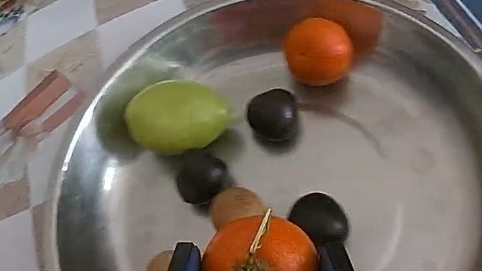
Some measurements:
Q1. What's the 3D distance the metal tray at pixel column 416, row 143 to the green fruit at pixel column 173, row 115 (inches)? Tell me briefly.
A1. approx 4.9 inches

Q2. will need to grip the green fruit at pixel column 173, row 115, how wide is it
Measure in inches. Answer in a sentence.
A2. That'd be about 1.5 inches.

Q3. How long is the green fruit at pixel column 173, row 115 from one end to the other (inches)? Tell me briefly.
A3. Looks like 2.1 inches.

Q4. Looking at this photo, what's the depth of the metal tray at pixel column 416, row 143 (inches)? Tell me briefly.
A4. Looks like 8.0 inches.

